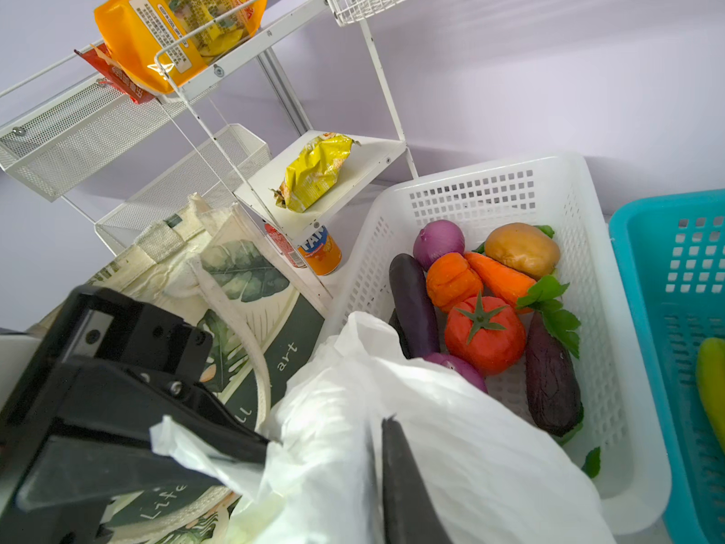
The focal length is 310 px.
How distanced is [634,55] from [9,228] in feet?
2.981

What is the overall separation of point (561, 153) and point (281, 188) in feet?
1.165

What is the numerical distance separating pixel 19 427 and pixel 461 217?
44.3 centimetres

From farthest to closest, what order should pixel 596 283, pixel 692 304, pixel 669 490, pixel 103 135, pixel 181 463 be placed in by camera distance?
1. pixel 103 135
2. pixel 692 304
3. pixel 596 283
4. pixel 669 490
5. pixel 181 463

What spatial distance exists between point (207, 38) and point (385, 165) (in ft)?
0.745

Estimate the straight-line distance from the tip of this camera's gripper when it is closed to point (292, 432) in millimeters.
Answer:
28

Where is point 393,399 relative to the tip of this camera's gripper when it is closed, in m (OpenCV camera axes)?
(0.010, -0.006, 0.012)

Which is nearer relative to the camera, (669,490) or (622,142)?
(669,490)

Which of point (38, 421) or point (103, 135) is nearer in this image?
point (38, 421)

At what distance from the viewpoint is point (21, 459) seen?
0.356ft

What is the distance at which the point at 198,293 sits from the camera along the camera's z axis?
0.752 ft

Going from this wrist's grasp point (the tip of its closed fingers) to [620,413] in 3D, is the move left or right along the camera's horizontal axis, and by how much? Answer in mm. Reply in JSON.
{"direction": "right", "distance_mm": 165}

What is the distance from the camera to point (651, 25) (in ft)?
0.880

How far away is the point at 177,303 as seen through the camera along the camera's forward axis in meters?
0.225

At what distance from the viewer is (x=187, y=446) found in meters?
0.112

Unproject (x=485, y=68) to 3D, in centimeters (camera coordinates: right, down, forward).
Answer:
(16.4, -25.4, 39.5)

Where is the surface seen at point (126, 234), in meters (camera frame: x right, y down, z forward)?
(-0.466, -0.071, 0.611)

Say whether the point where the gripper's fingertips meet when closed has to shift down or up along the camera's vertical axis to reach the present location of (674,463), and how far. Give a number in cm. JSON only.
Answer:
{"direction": "down", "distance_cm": 4.8}

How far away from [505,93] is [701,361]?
0.341 meters

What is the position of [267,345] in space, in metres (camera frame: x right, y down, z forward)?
(-0.090, 0.065, 0.295)

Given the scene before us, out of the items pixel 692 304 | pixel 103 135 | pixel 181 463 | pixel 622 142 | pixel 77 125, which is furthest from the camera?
pixel 103 135

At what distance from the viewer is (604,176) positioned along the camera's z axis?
0.381m

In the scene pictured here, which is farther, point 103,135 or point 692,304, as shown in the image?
point 103,135

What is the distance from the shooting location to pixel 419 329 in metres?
0.346

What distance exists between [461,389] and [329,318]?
0.244m

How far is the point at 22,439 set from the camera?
0.364 ft

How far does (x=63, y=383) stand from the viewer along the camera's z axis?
0.385ft
